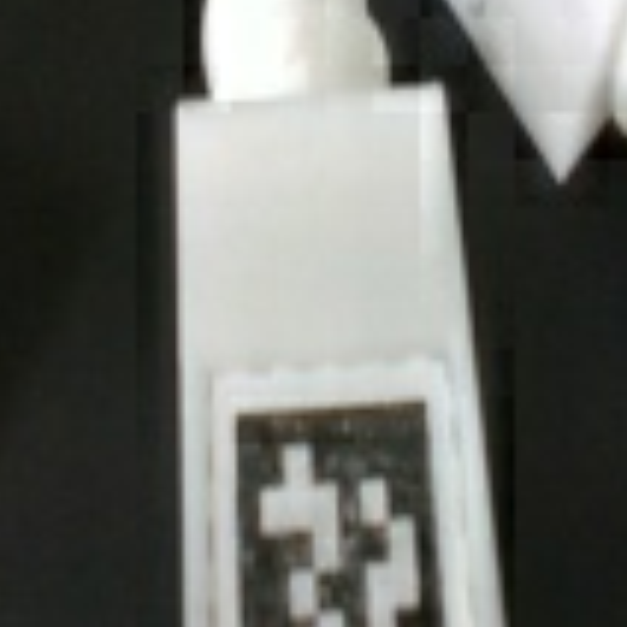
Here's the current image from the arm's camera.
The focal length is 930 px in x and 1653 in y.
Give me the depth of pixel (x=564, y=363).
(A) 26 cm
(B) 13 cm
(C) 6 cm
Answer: B
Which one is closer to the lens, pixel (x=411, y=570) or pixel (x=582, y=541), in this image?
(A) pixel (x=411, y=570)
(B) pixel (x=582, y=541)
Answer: A
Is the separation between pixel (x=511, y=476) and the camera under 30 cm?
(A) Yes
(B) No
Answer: A
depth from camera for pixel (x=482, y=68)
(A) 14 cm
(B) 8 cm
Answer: A
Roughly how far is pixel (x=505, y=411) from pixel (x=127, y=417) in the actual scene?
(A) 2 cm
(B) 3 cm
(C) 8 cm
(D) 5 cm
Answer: D
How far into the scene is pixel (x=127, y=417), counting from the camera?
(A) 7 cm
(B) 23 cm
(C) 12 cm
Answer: C
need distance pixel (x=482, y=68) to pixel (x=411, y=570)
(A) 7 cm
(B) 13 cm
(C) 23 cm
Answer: A
